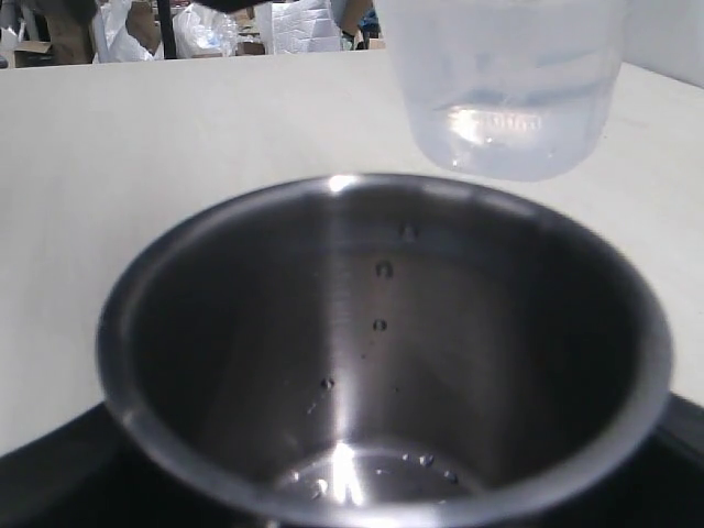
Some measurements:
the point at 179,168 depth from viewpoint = 31 centimeters
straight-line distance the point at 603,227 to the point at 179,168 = 23 centimeters
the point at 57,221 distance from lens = 26 centimeters
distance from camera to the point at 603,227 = 27 centimeters
